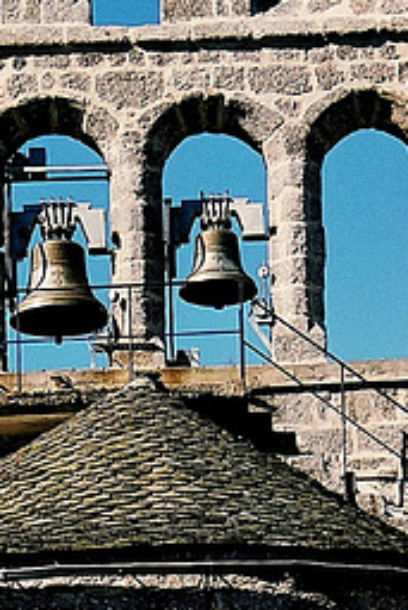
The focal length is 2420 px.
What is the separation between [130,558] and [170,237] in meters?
6.65

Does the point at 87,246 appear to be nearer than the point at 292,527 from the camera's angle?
No

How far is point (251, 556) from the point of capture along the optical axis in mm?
14480

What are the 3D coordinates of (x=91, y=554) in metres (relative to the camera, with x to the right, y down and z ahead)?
(-0.67, 1.48, 14.34)

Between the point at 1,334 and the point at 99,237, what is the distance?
3.88ft

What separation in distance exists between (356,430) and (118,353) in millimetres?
2068

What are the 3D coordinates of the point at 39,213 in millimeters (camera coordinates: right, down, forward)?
(-1408, -784, 20829)

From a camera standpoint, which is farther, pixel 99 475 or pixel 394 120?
pixel 394 120

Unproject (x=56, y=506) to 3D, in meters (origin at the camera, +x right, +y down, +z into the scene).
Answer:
(-0.94, 1.28, 15.37)

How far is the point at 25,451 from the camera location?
17.4 m

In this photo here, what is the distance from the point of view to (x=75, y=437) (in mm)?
17124

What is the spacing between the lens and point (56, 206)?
20772mm

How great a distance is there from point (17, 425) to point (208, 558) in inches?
195

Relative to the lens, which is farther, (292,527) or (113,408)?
(113,408)

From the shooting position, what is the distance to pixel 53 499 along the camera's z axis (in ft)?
51.0

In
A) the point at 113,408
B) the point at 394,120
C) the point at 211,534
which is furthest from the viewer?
the point at 394,120

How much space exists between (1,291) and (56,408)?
1.75 metres

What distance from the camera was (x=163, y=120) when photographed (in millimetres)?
20836

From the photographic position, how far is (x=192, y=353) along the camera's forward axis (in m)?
22.2

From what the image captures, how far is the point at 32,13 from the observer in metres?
21.2

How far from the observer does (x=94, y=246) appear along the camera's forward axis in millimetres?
20485

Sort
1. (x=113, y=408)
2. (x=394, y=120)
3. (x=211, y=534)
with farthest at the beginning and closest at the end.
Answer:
1. (x=394, y=120)
2. (x=113, y=408)
3. (x=211, y=534)

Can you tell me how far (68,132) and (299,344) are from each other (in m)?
2.96
